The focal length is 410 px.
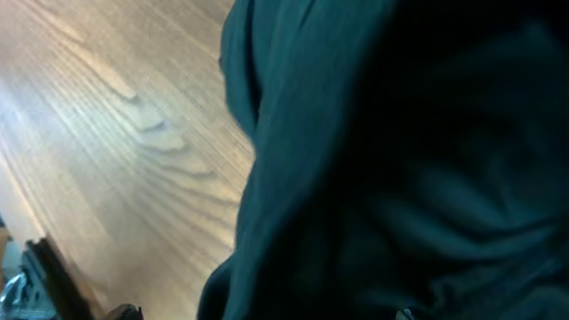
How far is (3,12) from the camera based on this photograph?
462 mm

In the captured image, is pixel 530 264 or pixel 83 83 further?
pixel 83 83

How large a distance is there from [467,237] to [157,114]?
0.744 feet

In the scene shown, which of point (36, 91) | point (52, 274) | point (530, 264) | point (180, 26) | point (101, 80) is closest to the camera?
point (530, 264)

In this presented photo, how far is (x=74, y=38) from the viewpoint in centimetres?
37.3

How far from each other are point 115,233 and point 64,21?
0.21 meters

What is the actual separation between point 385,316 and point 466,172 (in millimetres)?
72

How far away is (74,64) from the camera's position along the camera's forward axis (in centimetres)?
37.4

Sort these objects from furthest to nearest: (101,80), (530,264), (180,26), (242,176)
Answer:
(101,80) → (180,26) → (242,176) → (530,264)

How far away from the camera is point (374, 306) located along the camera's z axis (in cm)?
18.5

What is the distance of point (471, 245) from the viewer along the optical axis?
0.569 ft

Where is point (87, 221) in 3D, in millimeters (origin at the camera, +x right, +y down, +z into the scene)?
(-181, 56, 368)

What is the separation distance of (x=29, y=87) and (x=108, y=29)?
0.15 m

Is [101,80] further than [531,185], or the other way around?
[101,80]

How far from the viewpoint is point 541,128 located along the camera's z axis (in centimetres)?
16.7

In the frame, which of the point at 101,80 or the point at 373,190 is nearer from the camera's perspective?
the point at 373,190

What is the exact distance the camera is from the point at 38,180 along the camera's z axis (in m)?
0.42

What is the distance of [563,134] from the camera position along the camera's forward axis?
164 mm

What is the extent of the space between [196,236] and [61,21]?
0.26 m

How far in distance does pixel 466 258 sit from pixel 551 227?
0.03 m

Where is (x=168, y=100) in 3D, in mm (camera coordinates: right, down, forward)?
(-84, -43, 298)

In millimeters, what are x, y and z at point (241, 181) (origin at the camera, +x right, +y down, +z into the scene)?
(-28, 14, 260)

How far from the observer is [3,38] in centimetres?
46.4
